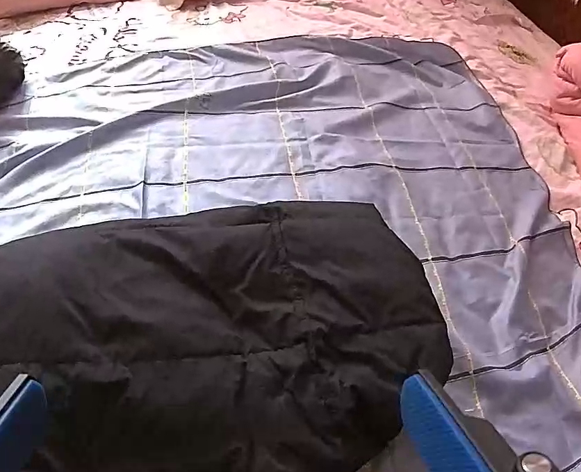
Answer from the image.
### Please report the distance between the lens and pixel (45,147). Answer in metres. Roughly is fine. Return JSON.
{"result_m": 0.62}

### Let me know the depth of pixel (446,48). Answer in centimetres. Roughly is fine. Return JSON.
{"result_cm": 91}

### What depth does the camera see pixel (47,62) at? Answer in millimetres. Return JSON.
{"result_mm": 812}

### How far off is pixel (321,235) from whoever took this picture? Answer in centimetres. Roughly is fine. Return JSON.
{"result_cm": 42}

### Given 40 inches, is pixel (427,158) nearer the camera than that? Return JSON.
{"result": true}

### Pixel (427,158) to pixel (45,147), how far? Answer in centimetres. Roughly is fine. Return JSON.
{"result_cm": 64}

